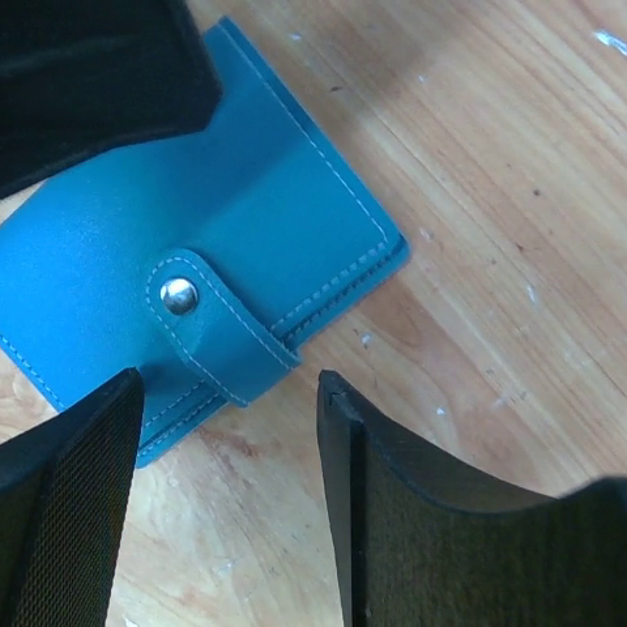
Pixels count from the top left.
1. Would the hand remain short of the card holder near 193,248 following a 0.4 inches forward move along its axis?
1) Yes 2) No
1)
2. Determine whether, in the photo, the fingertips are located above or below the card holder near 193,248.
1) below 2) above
1)
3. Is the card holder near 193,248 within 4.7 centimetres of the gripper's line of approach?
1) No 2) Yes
2)
